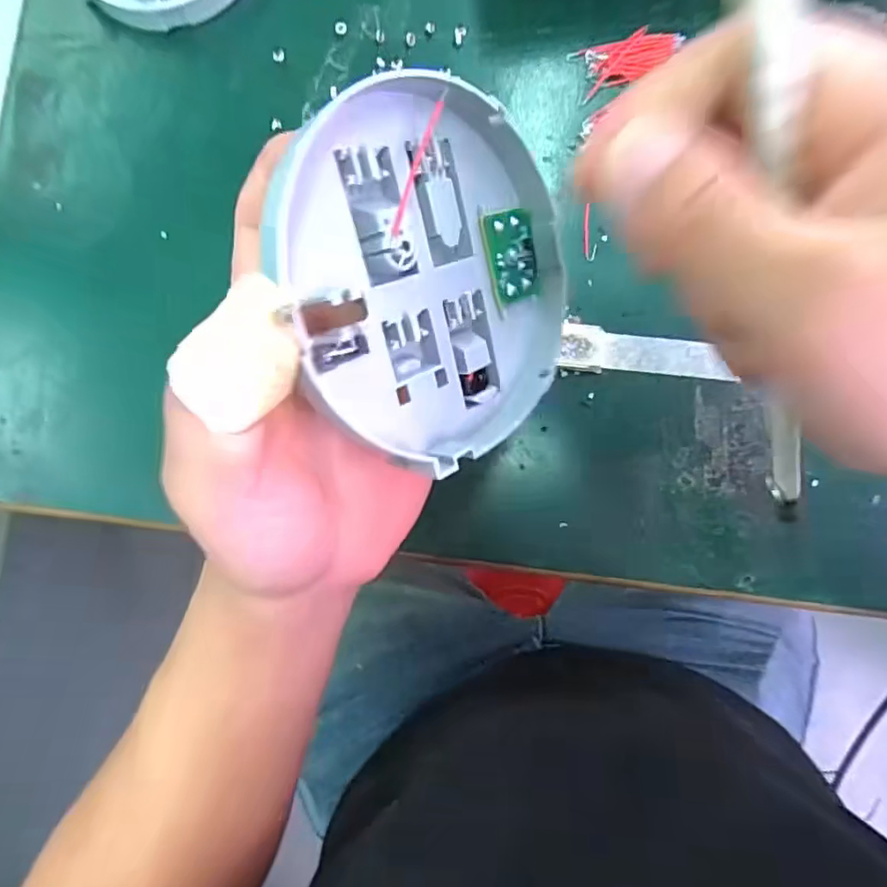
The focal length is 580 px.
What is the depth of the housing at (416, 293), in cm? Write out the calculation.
Endpoints: (434, 69), (434, 479)
Real size: about 12.2 cm
Size in pixels = 479 - 69 = 410 px
Distance = focal length * real size / size in pixels = 580 * 12.2 / 410 = 17.3 cm
